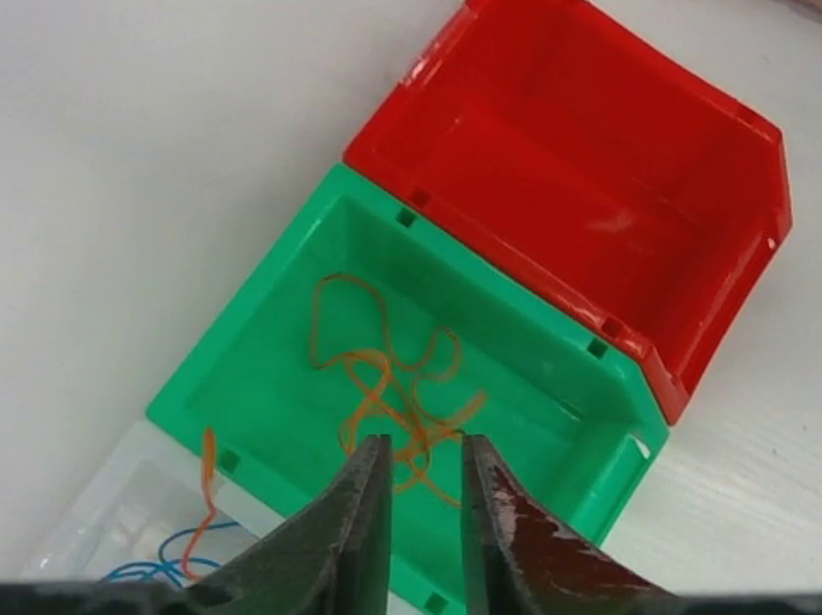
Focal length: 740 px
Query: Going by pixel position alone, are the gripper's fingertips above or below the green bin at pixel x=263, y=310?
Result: Below.
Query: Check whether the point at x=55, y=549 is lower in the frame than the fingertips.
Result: Yes.
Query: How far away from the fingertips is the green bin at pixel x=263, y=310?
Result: Approximately 14.9 centimetres.
